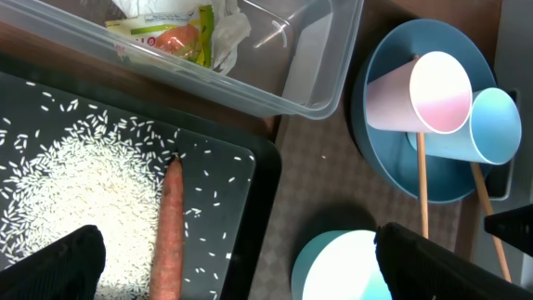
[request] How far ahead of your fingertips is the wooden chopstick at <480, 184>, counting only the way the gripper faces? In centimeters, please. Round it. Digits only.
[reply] 20
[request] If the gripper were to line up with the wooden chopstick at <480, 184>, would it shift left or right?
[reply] right
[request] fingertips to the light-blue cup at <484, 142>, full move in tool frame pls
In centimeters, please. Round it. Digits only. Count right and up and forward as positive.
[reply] 26, -8, 21
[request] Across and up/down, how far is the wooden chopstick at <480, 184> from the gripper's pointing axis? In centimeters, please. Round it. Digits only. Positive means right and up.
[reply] 27, -12
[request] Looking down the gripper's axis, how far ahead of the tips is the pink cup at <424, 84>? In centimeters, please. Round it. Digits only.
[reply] 22
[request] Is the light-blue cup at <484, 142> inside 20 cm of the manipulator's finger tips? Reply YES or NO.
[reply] NO
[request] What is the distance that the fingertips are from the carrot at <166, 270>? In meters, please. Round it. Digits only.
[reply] 0.18
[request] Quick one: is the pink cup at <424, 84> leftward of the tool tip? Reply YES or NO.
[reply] NO
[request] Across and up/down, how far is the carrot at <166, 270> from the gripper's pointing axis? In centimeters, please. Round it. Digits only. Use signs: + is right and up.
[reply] -6, -14
